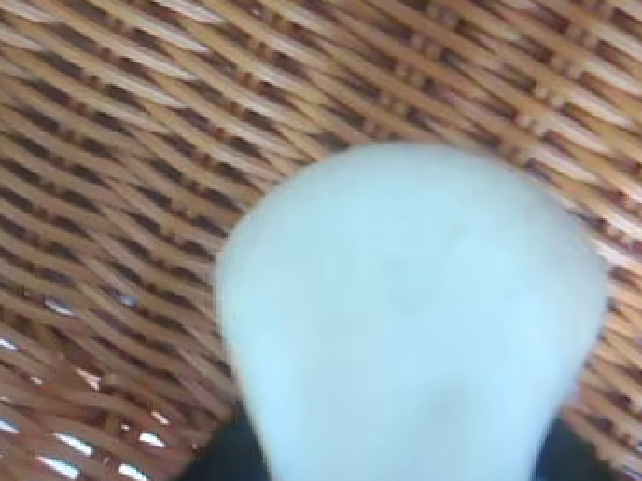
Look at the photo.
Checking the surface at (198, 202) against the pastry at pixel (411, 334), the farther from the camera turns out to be the surface at (198, 202).
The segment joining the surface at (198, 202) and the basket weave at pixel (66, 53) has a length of 3.2 cm.
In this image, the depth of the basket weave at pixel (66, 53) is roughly 15.8 cm.
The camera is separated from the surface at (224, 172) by 16.1 cm.
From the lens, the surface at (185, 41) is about 15.4 cm away.
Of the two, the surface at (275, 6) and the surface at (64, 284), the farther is the surface at (64, 284).
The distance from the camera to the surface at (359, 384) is 9.4 cm.
